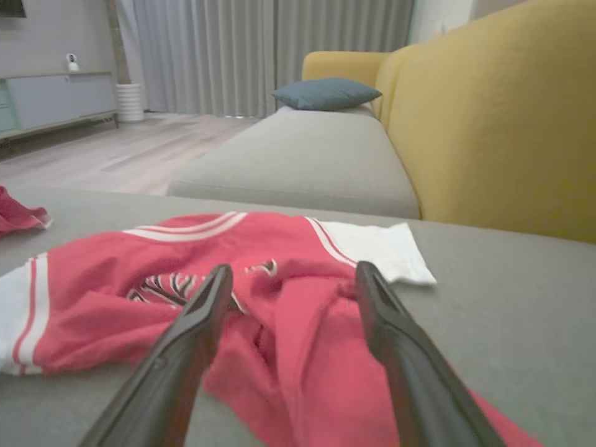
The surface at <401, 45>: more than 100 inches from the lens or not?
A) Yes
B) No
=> A
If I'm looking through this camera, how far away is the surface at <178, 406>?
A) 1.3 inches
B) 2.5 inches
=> B
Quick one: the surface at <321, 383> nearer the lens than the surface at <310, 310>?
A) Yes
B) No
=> A
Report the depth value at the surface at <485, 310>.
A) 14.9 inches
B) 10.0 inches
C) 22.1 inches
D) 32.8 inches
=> B
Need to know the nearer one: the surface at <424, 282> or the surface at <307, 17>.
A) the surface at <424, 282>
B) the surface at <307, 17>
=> A
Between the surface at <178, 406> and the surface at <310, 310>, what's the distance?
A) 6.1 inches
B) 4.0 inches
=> B
